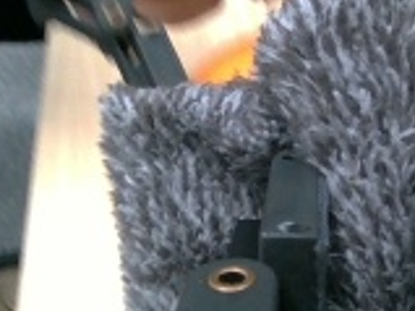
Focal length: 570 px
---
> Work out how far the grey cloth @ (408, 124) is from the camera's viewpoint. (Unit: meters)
0.083m
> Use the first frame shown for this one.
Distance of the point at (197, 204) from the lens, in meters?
0.097m
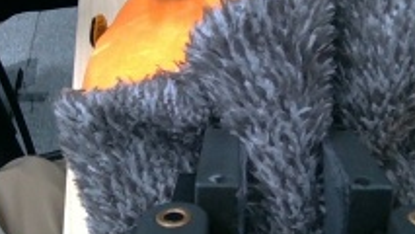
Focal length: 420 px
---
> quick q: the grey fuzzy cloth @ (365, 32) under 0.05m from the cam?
no
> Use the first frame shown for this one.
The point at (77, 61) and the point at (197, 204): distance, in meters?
0.313m
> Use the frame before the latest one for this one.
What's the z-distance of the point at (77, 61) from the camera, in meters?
0.391m
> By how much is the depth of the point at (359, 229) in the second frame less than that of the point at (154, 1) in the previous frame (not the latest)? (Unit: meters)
0.153m
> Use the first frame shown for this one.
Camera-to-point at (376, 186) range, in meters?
0.085m
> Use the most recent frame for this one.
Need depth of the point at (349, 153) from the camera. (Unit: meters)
0.081m
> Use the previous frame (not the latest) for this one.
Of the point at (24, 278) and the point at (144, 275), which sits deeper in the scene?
the point at (24, 278)
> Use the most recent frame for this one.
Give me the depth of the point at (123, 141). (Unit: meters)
0.091m
